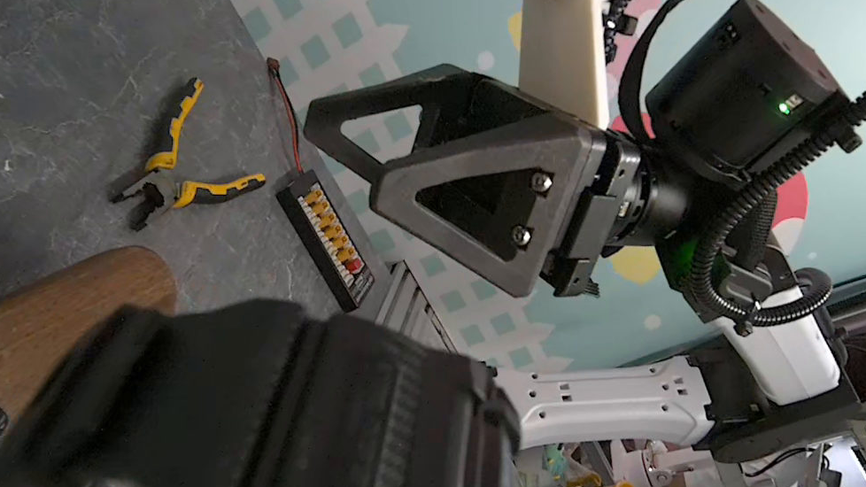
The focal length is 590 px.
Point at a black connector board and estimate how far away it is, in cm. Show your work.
Pixel: (317, 221)
Endpoints: (293, 180), (363, 302)
Size in pixels = √((363 - 293)² + (302 - 180)²) = 141 px
Actual size ≈ 14.4 cm
Distance = focal length × actual size / size in pixels = 590 × 14.4 / 141 = 60.3 cm
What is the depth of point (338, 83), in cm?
73.6
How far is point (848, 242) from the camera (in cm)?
70.1
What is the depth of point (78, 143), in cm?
41.8
